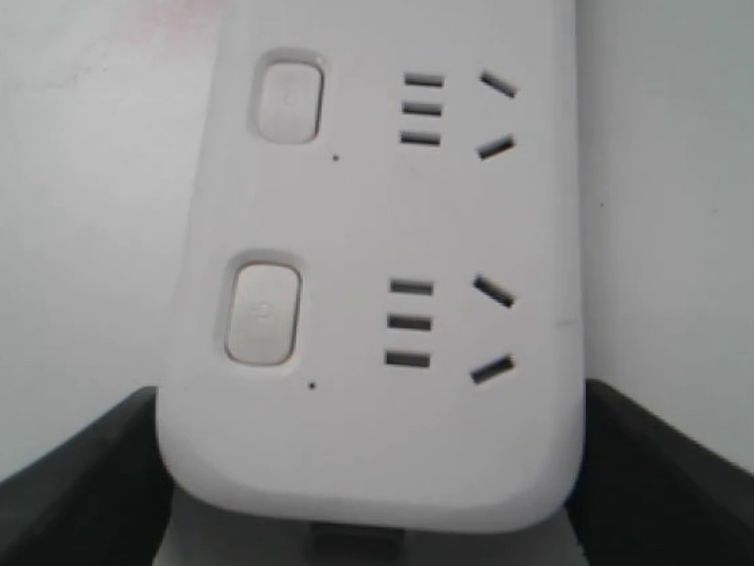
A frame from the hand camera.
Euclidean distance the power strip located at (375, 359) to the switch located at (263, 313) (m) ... 0.019
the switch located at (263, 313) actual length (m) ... 0.016
